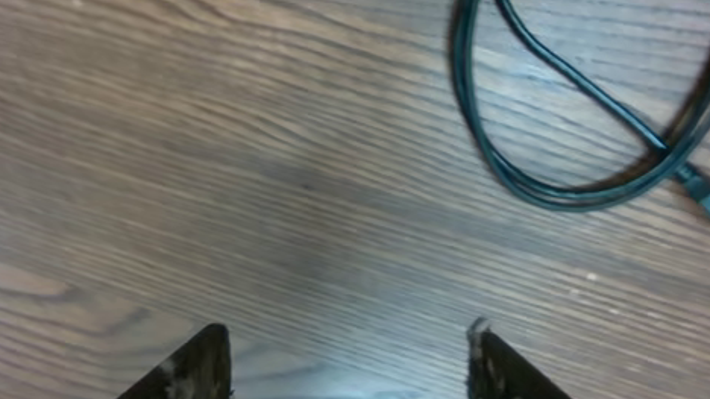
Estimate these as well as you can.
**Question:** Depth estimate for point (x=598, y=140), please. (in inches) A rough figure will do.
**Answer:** Roughly 9 inches.

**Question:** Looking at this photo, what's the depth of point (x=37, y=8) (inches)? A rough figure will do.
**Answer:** Roughly 9 inches.

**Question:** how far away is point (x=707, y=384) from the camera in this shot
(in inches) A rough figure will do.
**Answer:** Roughly 9 inches.

